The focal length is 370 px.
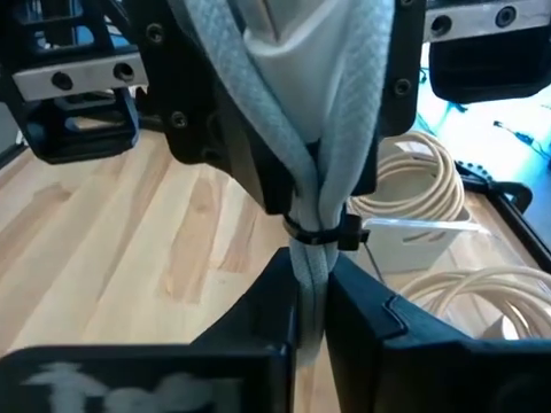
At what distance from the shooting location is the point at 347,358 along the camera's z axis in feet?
0.264

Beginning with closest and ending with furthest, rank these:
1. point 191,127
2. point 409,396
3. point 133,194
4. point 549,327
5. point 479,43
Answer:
point 409,396 < point 191,127 < point 479,43 < point 549,327 < point 133,194

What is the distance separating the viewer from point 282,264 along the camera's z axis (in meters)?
0.094

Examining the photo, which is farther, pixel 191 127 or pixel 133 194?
pixel 133 194

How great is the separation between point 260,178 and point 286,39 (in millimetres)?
30

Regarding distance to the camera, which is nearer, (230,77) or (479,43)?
(230,77)

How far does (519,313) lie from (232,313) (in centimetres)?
33.3

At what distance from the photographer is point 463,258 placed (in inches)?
19.22

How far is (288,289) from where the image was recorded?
0.260 ft

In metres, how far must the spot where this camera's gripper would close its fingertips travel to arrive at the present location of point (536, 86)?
0.106

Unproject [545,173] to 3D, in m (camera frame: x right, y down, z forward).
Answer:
(2.287, -0.276, 3.116)

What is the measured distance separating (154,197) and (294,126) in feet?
1.376

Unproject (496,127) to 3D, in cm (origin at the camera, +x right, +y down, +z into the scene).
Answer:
(227.4, -80.9, 380.2)

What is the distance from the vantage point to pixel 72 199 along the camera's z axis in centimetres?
43.3

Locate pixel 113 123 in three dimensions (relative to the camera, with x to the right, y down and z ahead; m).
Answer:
(-0.058, -0.030, 0.134)

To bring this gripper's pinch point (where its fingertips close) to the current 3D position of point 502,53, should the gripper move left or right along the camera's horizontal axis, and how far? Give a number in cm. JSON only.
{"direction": "right", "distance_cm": 7.0}

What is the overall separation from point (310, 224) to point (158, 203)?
0.406m

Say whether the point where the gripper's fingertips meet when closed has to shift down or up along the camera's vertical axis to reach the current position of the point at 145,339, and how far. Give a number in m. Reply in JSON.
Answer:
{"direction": "down", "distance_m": 0.093}

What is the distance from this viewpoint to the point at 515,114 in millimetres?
4013

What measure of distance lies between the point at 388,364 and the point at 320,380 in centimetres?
28.1

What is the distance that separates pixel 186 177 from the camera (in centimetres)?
51.7

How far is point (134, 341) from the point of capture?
310mm

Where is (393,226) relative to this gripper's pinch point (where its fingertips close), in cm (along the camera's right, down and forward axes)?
(10.3, 0.1, 25.6)

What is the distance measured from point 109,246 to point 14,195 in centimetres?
13.6

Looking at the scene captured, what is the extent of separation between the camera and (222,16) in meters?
0.066

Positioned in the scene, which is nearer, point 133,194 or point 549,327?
point 549,327

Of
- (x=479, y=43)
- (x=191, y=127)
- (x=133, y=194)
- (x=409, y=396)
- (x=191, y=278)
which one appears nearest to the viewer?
(x=409, y=396)
